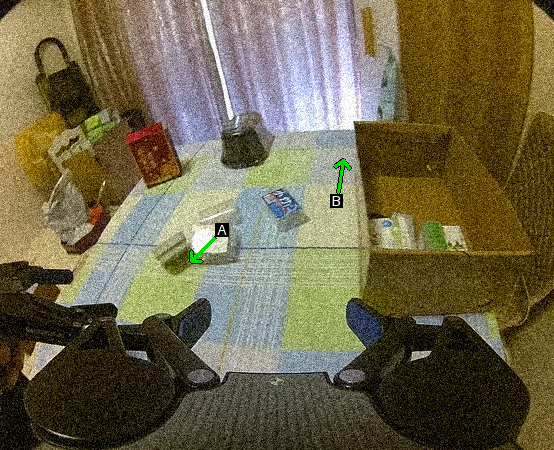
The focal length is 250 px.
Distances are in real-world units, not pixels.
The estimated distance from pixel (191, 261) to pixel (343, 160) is 417 millimeters.
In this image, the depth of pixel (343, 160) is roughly 591 millimeters.
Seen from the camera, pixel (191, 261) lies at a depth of 443 millimeters.
